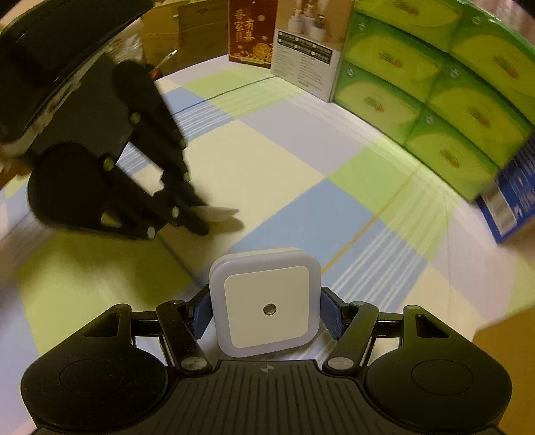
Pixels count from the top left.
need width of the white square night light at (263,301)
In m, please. around 0.056 meters
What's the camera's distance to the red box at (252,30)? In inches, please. around 13.1 inches
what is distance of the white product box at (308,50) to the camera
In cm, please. around 30.4 centimeters
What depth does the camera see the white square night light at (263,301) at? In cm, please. around 12.2 centimeters
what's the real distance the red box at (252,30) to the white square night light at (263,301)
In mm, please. around 441 millimeters
